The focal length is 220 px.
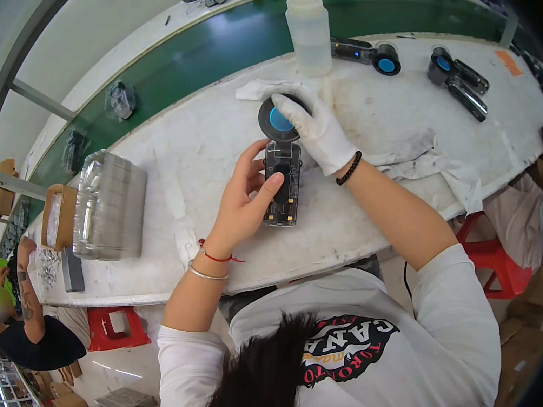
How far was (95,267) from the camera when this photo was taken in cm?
39.4

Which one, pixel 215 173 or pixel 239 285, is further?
pixel 215 173

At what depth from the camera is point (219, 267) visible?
276 mm

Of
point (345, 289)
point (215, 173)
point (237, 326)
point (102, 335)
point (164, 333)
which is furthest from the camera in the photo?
point (102, 335)

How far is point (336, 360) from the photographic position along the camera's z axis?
8.12 inches

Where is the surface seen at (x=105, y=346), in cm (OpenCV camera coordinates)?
(-94.7, 85.8, 77.5)

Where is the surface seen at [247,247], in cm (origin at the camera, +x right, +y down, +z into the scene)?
(-3.5, 6.7, 32.5)

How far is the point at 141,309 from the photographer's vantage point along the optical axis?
894 millimetres

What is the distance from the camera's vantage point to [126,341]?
3.196 ft

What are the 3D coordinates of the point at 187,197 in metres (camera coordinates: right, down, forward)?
(-0.150, -0.011, 0.366)

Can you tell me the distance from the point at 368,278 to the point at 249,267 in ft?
0.889

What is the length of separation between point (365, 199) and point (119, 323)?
6.411 feet

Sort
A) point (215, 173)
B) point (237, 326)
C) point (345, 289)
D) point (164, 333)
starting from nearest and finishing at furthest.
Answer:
point (164, 333) → point (215, 173) → point (345, 289) → point (237, 326)

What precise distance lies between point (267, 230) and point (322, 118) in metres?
0.178

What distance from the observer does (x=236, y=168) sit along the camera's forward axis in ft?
0.849

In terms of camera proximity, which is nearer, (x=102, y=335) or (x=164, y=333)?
(x=164, y=333)

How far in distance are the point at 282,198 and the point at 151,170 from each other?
0.982 feet

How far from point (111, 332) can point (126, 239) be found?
151.3 cm

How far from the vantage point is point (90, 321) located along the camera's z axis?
755 mm

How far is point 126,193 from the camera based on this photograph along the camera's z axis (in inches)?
13.41

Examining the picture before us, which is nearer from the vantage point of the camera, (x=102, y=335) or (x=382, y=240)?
(x=382, y=240)

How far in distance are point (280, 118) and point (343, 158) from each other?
0.279 ft

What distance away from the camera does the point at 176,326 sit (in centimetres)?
27.1
